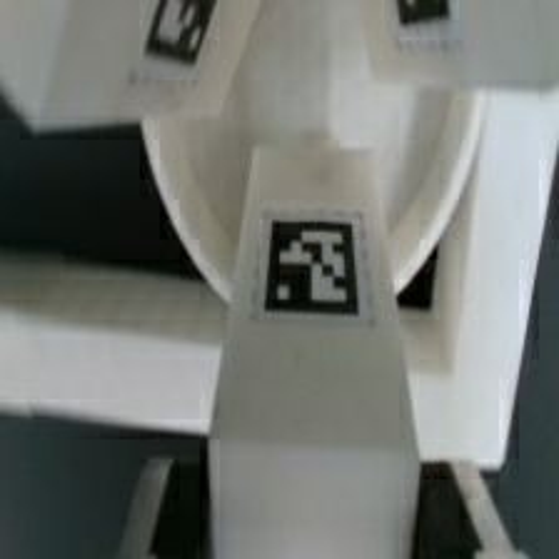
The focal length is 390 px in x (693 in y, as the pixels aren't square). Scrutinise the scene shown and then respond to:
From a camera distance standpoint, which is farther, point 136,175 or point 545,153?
point 136,175

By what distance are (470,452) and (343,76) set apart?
83 mm

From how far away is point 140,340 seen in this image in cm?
13.6

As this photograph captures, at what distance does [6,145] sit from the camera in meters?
0.16

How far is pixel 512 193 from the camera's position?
112 millimetres

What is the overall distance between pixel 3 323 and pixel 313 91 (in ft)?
0.39

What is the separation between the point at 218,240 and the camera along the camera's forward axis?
0.446 feet

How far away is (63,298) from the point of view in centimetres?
14.6

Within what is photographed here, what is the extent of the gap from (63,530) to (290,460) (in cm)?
18.5

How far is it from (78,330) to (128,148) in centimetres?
4.3

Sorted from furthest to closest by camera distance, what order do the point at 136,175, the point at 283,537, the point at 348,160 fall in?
1. the point at 136,175
2. the point at 348,160
3. the point at 283,537

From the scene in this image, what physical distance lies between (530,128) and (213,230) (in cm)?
9.7

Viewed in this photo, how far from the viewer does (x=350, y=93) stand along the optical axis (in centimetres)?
13.2

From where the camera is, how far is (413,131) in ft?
0.43

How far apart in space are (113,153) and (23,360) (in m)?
0.05

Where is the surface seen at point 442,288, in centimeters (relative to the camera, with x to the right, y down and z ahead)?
(5.6, 0.3, 13.8)

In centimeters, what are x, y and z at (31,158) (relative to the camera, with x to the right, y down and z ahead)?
(-10.2, -2.6, 15.9)

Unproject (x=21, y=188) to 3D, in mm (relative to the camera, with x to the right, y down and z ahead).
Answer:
(-108, -20, 162)

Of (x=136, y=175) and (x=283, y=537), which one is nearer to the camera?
(x=283, y=537)

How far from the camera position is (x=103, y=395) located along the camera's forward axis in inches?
5.59

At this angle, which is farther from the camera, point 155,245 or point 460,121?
point 155,245

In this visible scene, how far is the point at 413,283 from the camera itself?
149 mm

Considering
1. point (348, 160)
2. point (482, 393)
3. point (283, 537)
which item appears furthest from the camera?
point (482, 393)
